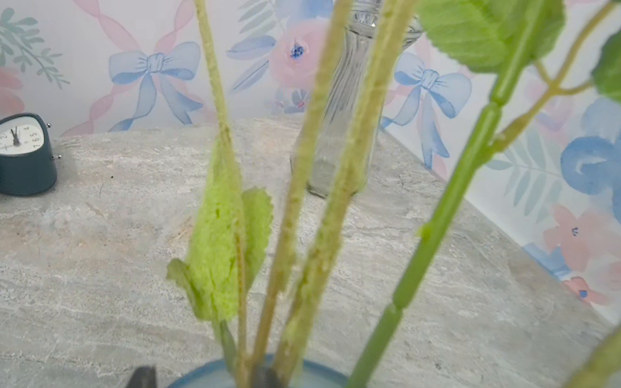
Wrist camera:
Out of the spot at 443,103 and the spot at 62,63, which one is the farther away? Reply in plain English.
Of the spot at 443,103 and the spot at 62,63, the more remote from the camera is the spot at 443,103.
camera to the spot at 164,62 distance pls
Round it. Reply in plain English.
The camera is separated from the spot at 164,62 by 58 centimetres.
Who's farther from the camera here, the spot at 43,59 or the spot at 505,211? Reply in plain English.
Seen from the camera, of the spot at 43,59 and the spot at 505,211 the further one is the spot at 505,211.
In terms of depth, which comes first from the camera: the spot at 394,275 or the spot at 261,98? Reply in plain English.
Of the spot at 394,275 and the spot at 261,98, the camera is closer to the spot at 394,275.
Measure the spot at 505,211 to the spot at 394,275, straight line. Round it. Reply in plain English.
From the spot at 505,211 to the spot at 394,275 it is 23 centimetres.
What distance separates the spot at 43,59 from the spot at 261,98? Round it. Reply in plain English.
The spot at 43,59 and the spot at 261,98 are 37 centimetres apart.
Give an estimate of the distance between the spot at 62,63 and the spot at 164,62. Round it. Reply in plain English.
Measured point to point, the spot at 62,63 and the spot at 164,62 are 15 centimetres apart.
